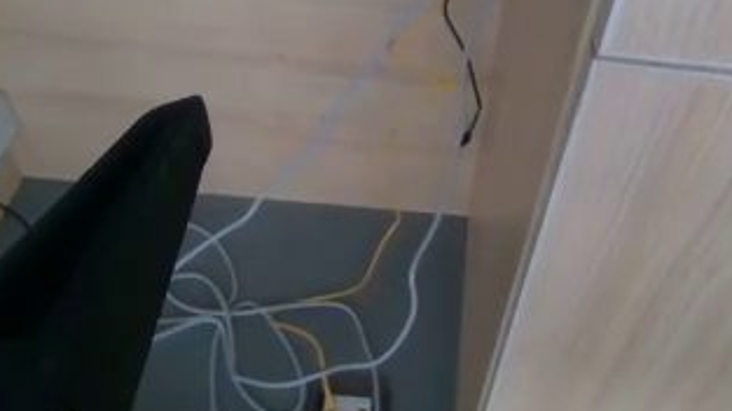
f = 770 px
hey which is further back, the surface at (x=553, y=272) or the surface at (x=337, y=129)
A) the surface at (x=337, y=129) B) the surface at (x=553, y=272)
A)

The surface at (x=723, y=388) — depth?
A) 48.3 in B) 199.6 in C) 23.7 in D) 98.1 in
C)

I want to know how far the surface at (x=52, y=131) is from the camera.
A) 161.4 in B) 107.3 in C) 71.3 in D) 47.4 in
D)

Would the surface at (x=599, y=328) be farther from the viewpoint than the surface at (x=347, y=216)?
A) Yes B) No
B)

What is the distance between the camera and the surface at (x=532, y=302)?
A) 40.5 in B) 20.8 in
B)

